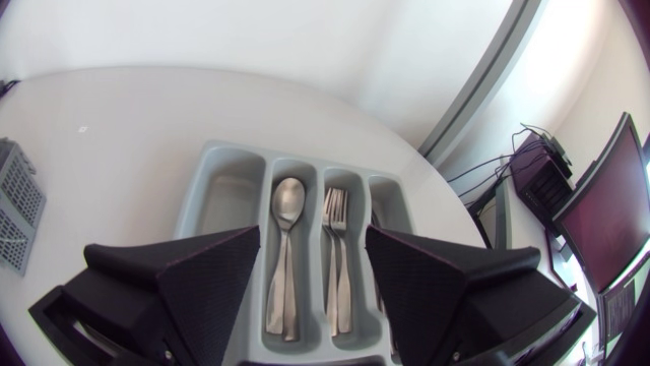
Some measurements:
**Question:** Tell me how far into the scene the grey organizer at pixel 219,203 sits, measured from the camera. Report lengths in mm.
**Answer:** 280 mm

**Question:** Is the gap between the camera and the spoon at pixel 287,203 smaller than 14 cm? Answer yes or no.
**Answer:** no

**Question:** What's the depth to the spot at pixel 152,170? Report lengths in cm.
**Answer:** 27.8 cm

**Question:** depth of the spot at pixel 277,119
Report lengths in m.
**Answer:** 0.439 m

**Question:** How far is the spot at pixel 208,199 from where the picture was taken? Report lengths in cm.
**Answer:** 27.5 cm

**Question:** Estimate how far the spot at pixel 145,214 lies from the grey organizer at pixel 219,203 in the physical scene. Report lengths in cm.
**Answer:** 10.5 cm

